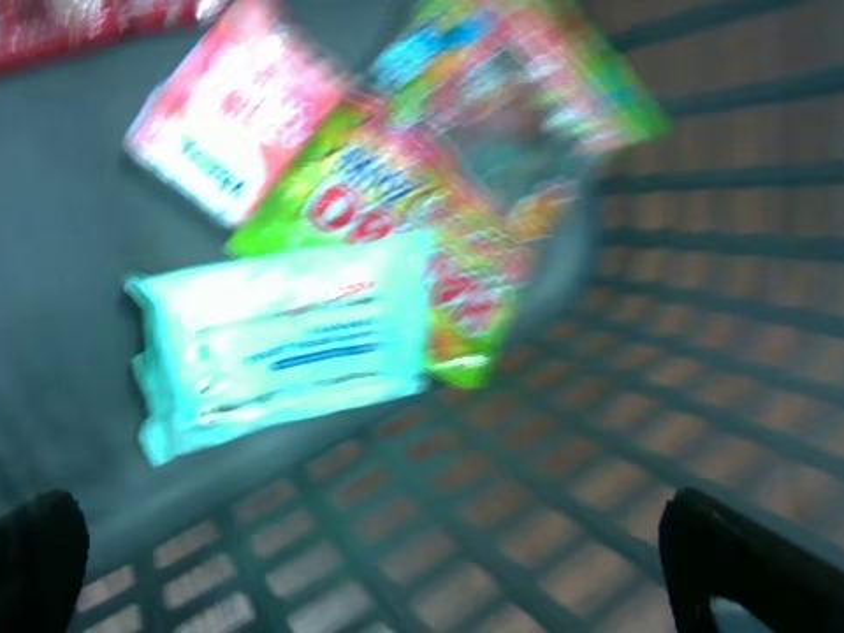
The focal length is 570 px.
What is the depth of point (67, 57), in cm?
20.4
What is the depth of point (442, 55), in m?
0.25
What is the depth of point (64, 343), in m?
0.22
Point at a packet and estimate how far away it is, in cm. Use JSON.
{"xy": [285, 333], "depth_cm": 23.6}
